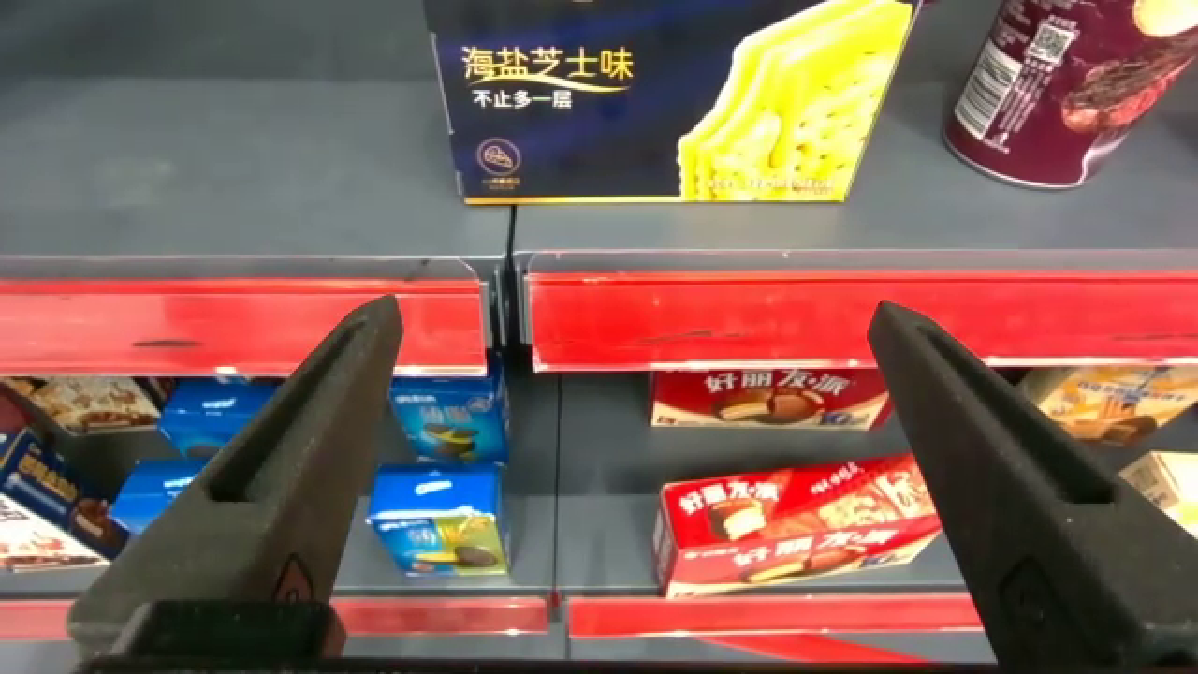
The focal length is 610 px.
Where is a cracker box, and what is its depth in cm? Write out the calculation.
Location: (626, 100)
Opposite edges: (444, 102), (880, 102)
Span in the image = 880 - 444 = 436 px
True span ≈ 15.8 cm
Distance from the camera = focal length × true span / span in the image = 610 × 15.8 / 436 = 22.1 cm
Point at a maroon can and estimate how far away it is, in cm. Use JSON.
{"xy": [1082, 58], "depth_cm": 22.4}
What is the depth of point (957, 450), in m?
0.095
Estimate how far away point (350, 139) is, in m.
0.285
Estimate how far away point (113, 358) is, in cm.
24.2
